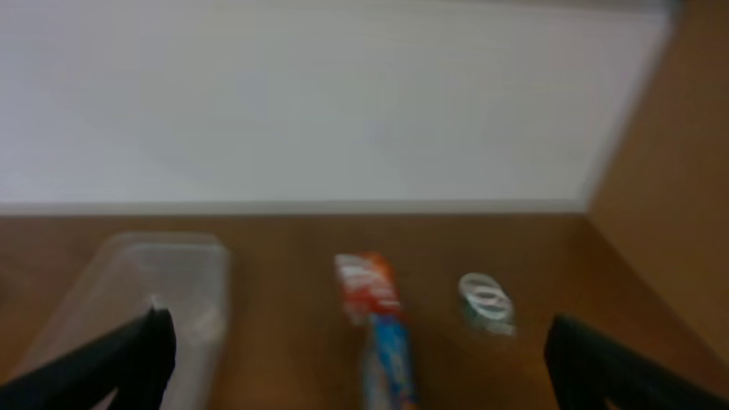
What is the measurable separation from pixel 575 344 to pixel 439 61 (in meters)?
0.544

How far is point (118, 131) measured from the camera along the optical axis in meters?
0.563

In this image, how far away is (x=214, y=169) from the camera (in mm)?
618

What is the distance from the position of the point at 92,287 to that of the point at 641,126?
0.879 metres

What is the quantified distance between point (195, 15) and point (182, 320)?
0.399m

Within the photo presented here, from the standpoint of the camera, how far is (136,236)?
599 mm

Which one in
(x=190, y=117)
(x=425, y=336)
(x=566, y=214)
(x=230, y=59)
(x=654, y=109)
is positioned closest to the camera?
(x=425, y=336)

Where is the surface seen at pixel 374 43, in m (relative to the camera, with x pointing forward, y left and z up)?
(0.537, -0.015, 0.232)

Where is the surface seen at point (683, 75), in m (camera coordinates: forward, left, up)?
(0.555, -0.469, 0.190)

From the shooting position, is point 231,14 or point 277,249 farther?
point 277,249

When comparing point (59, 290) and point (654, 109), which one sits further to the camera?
point (654, 109)

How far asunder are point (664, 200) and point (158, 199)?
2.692ft

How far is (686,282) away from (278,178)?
2.101 feet

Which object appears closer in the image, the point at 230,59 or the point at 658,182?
the point at 230,59

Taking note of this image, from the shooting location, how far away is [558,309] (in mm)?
541

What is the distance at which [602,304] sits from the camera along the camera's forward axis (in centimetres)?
55.6

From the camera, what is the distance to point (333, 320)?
19.67 inches

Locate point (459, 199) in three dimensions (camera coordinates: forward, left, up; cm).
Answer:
(71.9, -18.1, 1.0)

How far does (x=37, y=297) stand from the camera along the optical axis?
49.2 centimetres

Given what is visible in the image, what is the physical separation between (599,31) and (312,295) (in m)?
0.584

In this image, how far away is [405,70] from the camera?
1.853ft

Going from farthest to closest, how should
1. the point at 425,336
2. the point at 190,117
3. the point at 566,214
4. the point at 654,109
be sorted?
the point at 566,214 > the point at 654,109 > the point at 190,117 > the point at 425,336

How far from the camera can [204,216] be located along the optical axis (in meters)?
0.656
